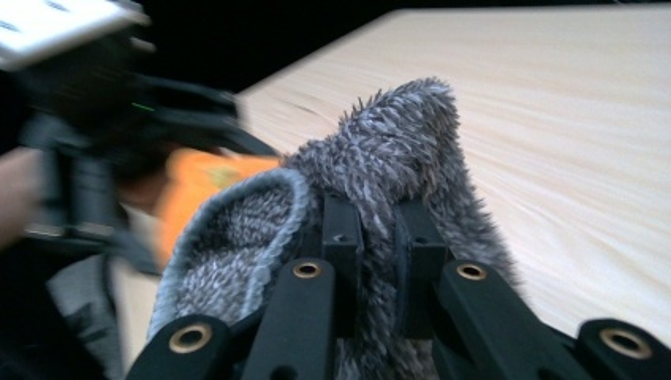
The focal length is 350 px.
sensor-to-spot at pixel [291, 186] distance (cm) = 9
line length the spot at pixel [542, 157] to the grey furry cloth @ [396, 135] (cm) = 21
distance from the spot at pixel [263, 246] to the spot at pixel [516, 230] (cm) = 18
the grey furry cloth @ [396, 135] or the spot at pixel [542, 157] nearer camera = grey furry cloth @ [396, 135]
depth to the spot at pixel [448, 45] (cm) = 47
depth reading for the spot at pixel [323, 68] (cm) = 56
sensor-to-spot at pixel [127, 97] distance (cm) = 20
